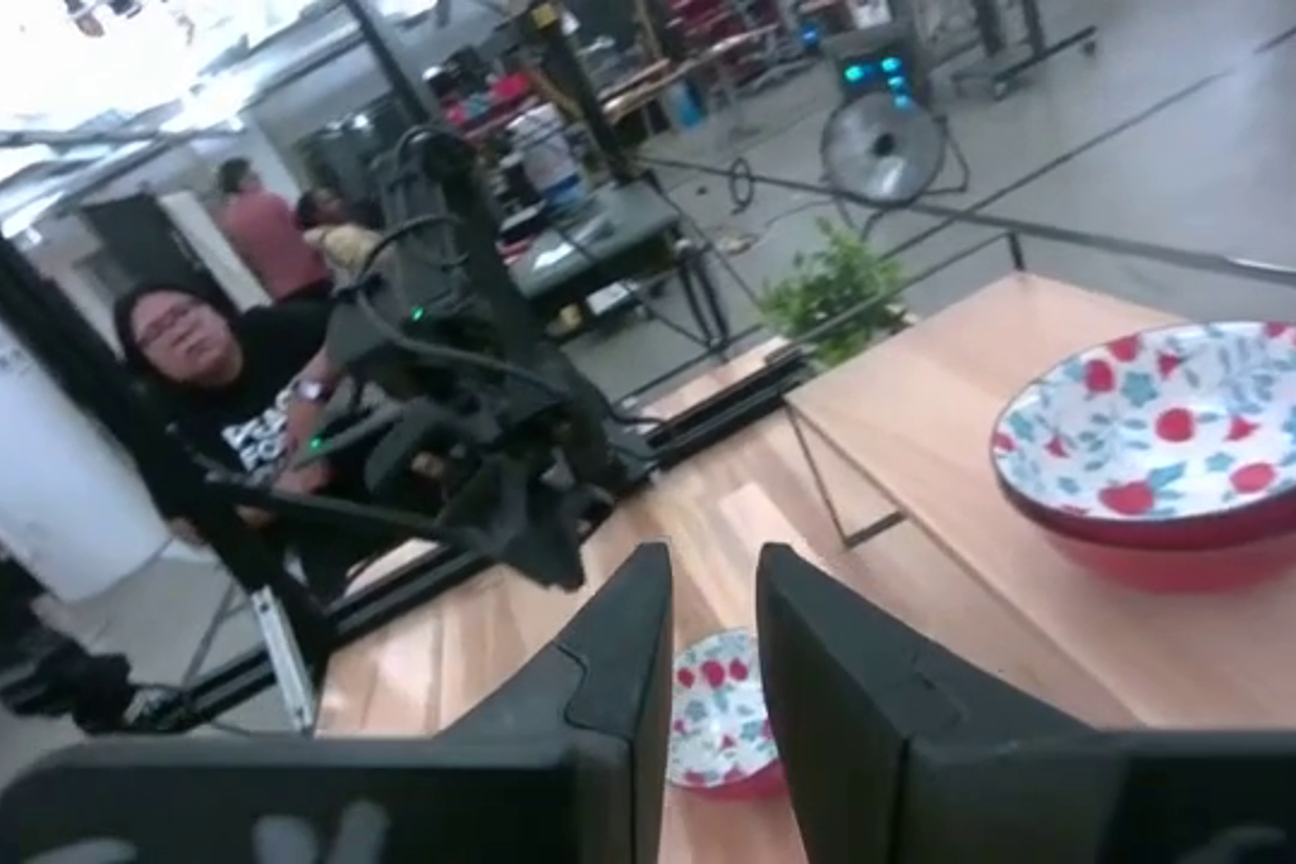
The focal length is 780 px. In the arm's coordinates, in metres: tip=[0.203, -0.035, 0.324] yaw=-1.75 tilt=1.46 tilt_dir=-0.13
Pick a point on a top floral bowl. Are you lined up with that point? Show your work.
Top floral bowl: at (1186, 428)
Going straight down, the gripper lands: below the image
Offset right in the image ~ 0.172 m
Offset up in the image ~ 0.202 m
Image right, in the arm's axes = (cos(yaw), sin(yaw)) = (cos(-1.75), sin(-1.75)) = (-0.178, -0.984)
Image up, in the arm's axes = (-sin(yaw), cos(yaw)) = (0.984, -0.178)
Move = offset right * image right + offset up * image up = 0.172 * (-0.178, -0.984) + 0.202 * (0.984, -0.178) = (0.168, -0.205) m
Goal = tip + move = (0.203, -0.035) + (0.168, -0.205) = (0.371, -0.240) m
Distance to move = sqrt(0.168**2 + (-0.205)**2) = 0.265 m
Lined up (within 0.02 m)? 0.265 >= 0.02, so no
